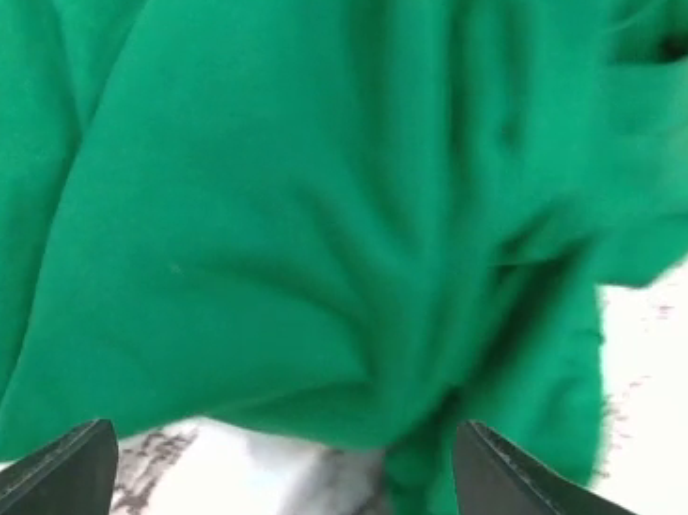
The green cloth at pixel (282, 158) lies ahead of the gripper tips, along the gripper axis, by 5.2 cm.
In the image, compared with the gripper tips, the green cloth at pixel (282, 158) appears higher.
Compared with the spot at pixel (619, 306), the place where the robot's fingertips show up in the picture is lower.
